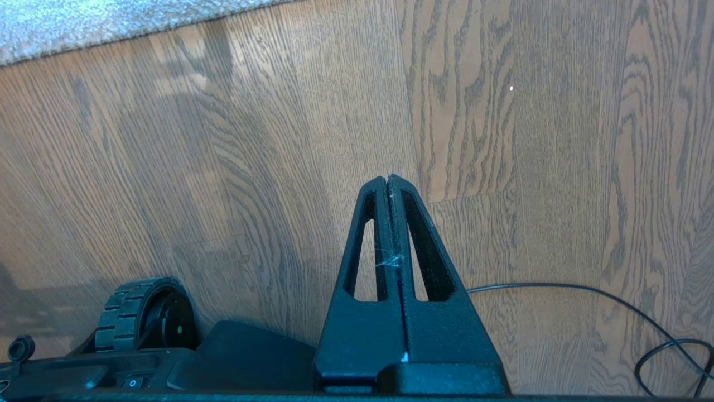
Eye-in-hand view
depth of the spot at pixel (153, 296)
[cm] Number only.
48.4
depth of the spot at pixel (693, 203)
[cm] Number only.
48.8
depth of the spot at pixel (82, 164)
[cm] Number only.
47.0
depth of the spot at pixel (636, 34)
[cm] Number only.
40.0
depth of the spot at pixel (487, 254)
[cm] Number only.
51.7
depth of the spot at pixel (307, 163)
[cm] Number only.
46.5
